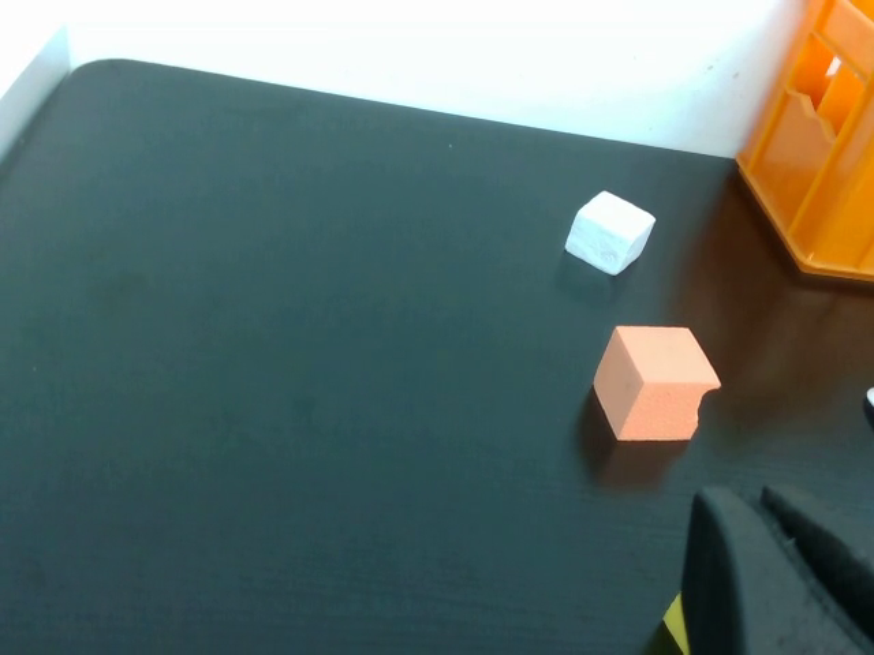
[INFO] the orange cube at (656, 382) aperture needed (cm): 5.8
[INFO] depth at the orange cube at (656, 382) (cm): 34.7
